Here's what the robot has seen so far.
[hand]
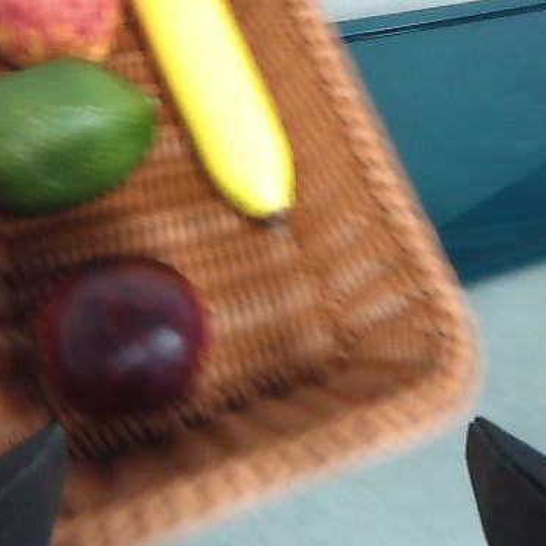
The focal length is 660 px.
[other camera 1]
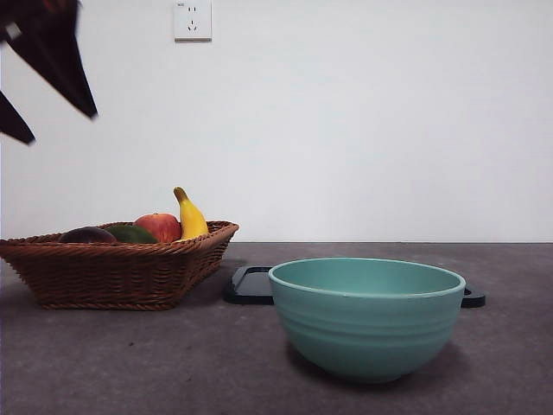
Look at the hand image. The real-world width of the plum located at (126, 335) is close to 5.9 cm.
